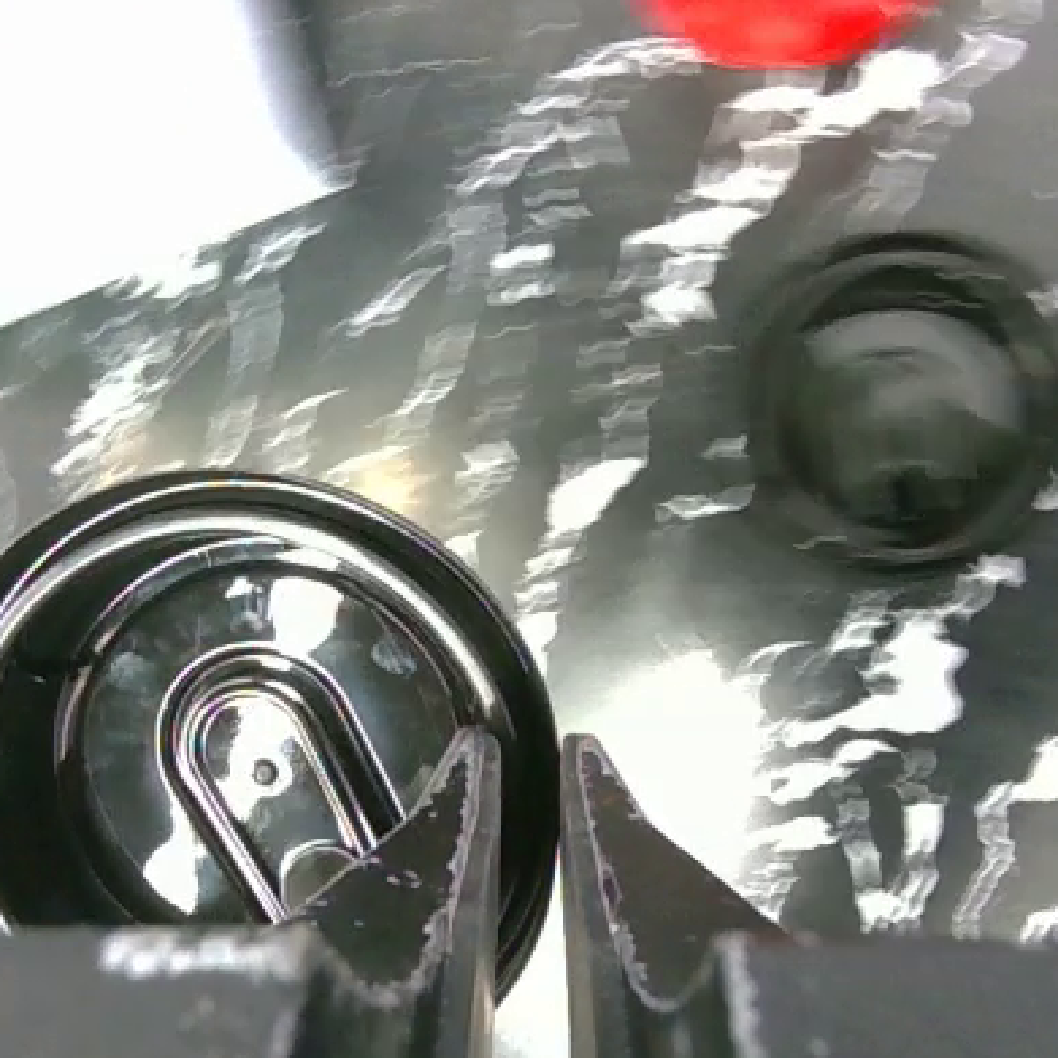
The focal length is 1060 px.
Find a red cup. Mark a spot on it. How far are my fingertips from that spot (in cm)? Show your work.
Where the fingertips would meet: pixel (531, 750), depth ≈ 14.9 cm
Red cup: pixel (753, 6), depth ≈ 33.5 cm
Ahead = object depth - fingertip depth = 33.5 - 14.9 = 18.6 cm
Right of the fingertips ≈ 6.9 cm
Down from the fingertips ≈ -21.2 cm
Distance = √(ahead² + right² + down²) = √(18.6² + 6.9² + (-21.2)²) = 29.0 cm
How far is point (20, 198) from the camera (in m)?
0.317
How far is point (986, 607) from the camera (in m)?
0.341
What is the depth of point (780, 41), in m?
0.334
